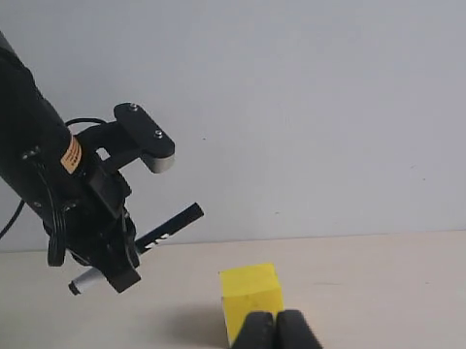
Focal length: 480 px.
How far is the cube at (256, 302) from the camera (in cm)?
44.8
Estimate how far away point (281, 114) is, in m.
0.656
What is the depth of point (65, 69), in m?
0.660
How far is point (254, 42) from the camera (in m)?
0.628
